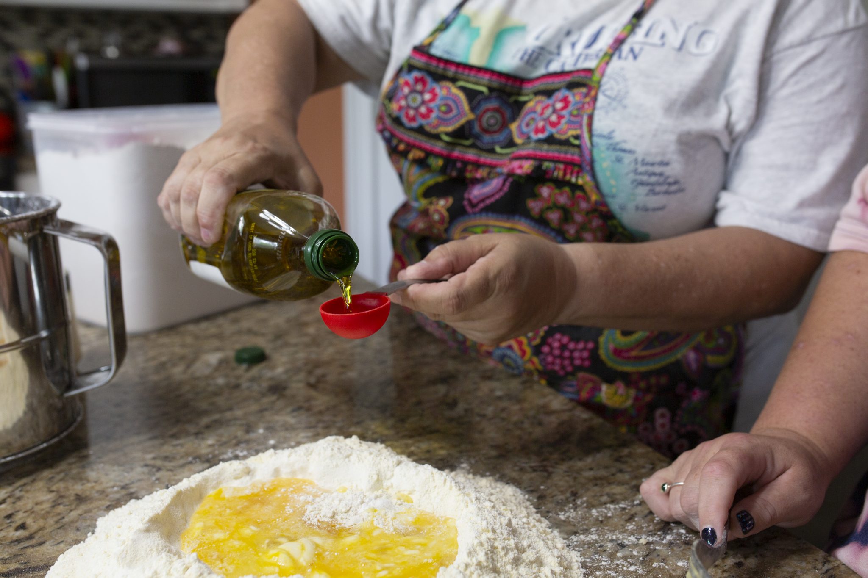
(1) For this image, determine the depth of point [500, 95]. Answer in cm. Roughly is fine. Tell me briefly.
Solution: The camera is separated from point [500, 95] by 95 centimetres.
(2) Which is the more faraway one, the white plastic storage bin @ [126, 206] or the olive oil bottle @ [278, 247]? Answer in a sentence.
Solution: In terms of distance to the camera, between the white plastic storage bin @ [126, 206] and the olive oil bottle @ [278, 247] the larger belongs to the white plastic storage bin.
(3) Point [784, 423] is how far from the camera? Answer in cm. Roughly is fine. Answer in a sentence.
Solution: From where the picture was taken, point [784, 423] is about 73 centimetres away.
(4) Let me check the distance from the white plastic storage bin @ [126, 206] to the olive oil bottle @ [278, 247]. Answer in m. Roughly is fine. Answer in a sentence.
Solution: The straight-line distance between the white plastic storage bin @ [126, 206] and the olive oil bottle @ [278, 247] is 0.34 metres.
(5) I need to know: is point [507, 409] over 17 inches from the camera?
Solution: Yes
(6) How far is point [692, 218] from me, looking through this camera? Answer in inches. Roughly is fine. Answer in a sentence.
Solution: Relative to the camera, point [692, 218] sits at a depth of 36 inches.
